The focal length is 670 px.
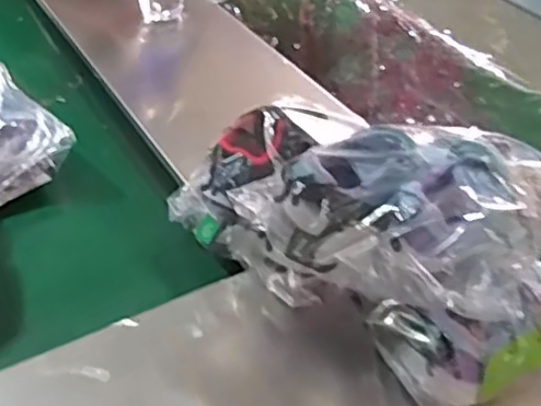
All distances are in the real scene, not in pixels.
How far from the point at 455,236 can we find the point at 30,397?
326 mm

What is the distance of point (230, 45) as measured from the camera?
93.9cm

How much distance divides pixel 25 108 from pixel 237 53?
35.6 cm

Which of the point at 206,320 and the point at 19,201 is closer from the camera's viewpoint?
the point at 206,320

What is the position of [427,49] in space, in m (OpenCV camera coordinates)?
(0.271, -0.272, 1.195)

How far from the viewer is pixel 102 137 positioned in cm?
79.8

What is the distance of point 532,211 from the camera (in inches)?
21.13

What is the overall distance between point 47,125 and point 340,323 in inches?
13.72

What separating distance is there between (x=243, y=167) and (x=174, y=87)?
0.416 metres

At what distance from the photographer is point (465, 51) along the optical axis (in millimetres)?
1159

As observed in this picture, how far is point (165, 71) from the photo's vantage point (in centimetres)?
98.6

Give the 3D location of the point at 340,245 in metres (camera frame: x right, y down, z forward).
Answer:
(0.049, 0.030, 0.521)

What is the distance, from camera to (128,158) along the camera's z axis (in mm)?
778

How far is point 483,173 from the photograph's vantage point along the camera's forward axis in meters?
0.535

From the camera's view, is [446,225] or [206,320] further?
[206,320]

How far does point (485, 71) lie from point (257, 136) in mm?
640

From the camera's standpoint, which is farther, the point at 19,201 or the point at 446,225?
the point at 19,201

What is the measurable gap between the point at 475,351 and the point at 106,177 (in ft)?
1.357

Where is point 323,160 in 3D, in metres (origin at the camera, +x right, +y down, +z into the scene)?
(0.040, -0.036, 0.544)

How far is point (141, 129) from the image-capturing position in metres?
0.806

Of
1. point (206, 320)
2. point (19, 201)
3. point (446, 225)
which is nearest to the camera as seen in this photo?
point (446, 225)

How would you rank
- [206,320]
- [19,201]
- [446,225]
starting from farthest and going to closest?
[19,201]
[206,320]
[446,225]

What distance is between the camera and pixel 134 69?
1.003 meters
